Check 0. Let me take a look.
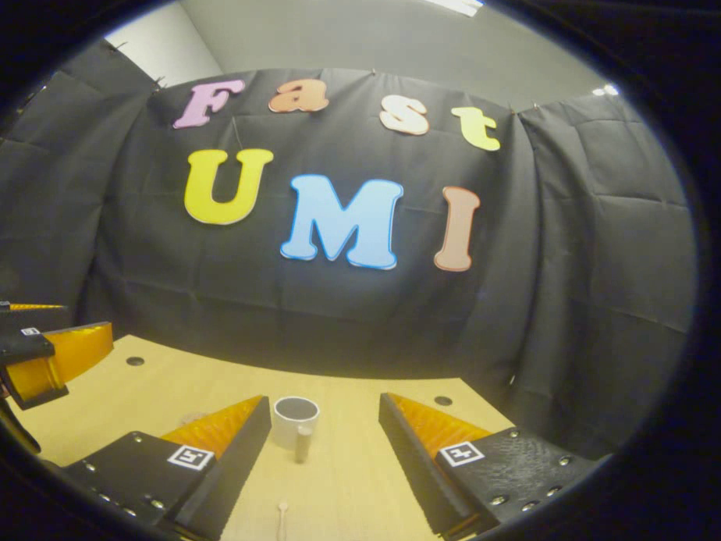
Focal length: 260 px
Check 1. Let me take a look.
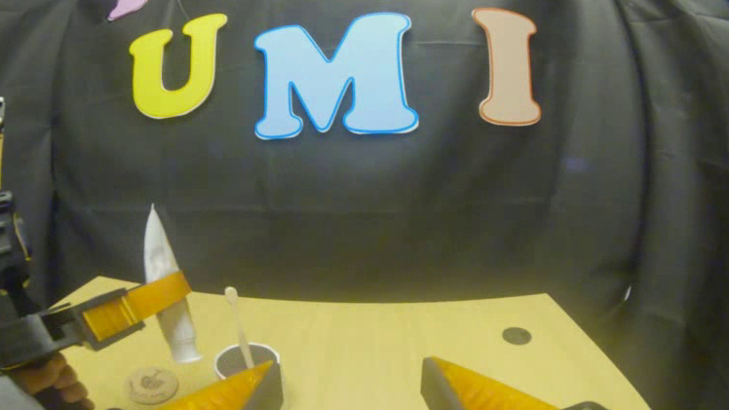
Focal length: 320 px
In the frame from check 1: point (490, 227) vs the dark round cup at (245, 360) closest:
The dark round cup at (245, 360).
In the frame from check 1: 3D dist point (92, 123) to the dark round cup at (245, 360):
960 mm.
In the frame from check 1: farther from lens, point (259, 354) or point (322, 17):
Point (322, 17).
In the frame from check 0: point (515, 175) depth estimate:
832 mm.
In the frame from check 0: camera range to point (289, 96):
774 mm.
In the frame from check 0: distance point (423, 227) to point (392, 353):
470 mm.
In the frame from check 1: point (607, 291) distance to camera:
622 mm.
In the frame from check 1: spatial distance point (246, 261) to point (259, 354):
429 mm.
